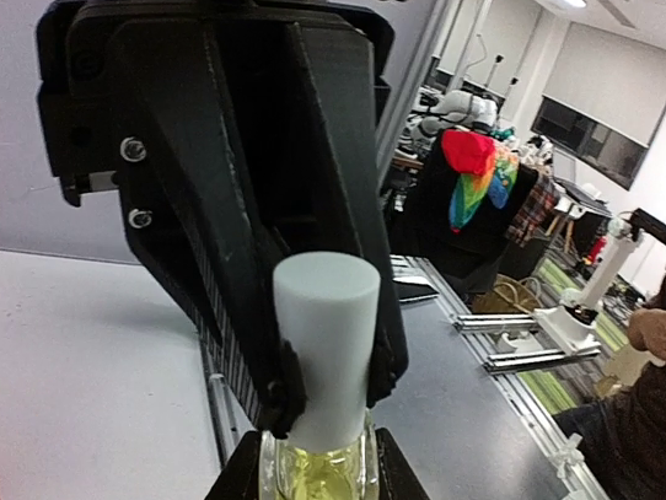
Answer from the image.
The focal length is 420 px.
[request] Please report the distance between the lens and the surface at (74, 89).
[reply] 7.9 cm
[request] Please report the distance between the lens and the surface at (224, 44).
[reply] 8.6 cm
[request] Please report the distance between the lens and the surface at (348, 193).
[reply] 7.0 cm
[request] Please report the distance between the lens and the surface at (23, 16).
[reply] 42.3 cm
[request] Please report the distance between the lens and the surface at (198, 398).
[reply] 51.2 cm
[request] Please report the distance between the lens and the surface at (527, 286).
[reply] 230.7 cm
